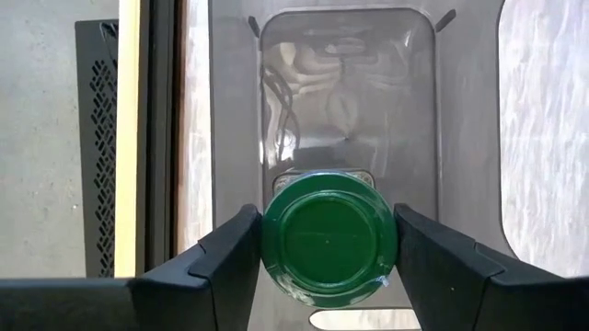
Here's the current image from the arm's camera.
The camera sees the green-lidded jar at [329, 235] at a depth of 9.3 centimetres.
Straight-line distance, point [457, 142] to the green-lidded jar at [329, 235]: 15.6 centimetres.
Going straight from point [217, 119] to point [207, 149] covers 2.3 centimetres.
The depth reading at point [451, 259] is 6.8 centimetres.
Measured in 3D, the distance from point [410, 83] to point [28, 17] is 149.8 centimetres.
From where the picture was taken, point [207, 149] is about 21.0 centimetres away.
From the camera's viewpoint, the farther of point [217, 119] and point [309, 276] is point [217, 119].
